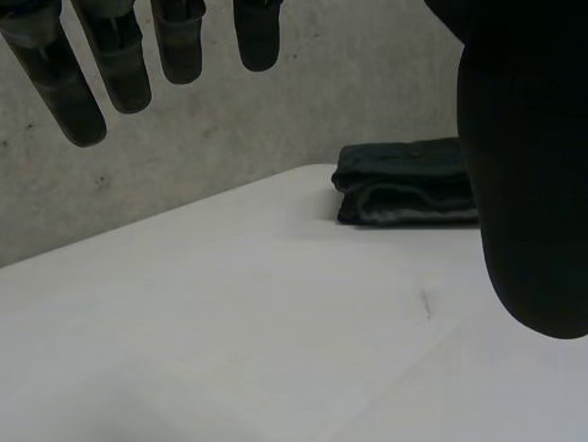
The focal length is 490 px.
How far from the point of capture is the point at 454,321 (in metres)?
0.358

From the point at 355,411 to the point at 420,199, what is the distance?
1.021ft

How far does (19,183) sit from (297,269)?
0.405m

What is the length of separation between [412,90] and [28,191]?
941 millimetres

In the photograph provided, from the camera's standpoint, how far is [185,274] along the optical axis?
50.7 cm

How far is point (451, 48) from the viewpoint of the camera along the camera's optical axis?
1358mm

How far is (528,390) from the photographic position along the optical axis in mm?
277

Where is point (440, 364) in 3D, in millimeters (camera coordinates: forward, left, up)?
(309, -94, -92)

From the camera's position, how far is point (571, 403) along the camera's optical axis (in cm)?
26.3

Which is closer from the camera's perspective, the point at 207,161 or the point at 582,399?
the point at 582,399

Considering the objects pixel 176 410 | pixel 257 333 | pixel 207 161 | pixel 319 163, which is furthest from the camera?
pixel 319 163

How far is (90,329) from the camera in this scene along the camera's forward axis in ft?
1.346

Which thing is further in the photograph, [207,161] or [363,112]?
[363,112]

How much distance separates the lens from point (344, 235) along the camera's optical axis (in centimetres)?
55.8

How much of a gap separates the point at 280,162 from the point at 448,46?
68.5cm

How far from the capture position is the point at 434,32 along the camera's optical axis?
1.285 m

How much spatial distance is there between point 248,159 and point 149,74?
23.8 centimetres

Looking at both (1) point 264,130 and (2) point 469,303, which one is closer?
(2) point 469,303

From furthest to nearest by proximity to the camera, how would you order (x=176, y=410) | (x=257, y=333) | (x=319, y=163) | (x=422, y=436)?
(x=319, y=163) → (x=257, y=333) → (x=176, y=410) → (x=422, y=436)

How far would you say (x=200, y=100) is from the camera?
809mm

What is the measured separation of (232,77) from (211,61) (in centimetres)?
4.8

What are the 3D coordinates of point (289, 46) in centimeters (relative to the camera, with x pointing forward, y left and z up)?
(93.2, 1.0, 32.8)

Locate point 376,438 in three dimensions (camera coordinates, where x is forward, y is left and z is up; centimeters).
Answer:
(25.3, -4.4, -11.7)
